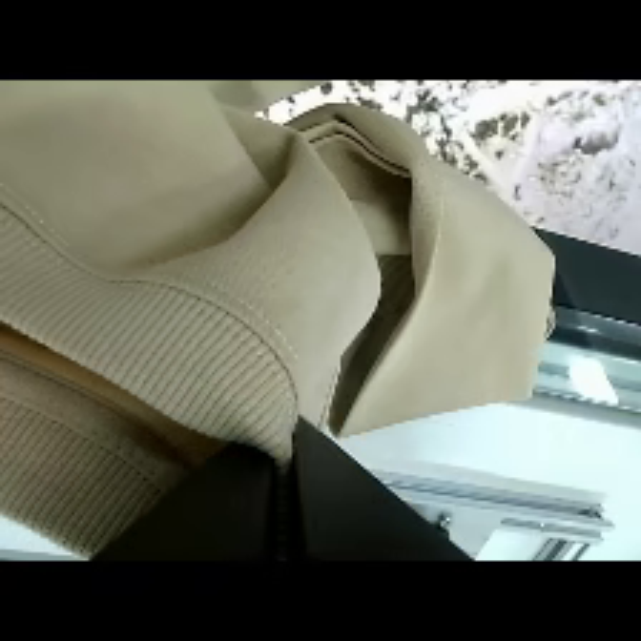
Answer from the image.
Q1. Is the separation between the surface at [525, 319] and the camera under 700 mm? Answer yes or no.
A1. yes

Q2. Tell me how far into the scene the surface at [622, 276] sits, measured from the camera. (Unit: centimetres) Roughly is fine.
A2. ~38 cm

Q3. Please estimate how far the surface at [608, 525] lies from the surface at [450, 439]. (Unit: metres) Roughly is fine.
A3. ~0.15 m

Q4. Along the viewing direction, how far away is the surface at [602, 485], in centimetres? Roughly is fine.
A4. ~47 cm

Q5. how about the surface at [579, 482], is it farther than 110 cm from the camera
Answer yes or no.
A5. no

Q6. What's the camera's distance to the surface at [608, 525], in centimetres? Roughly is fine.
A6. ~48 cm

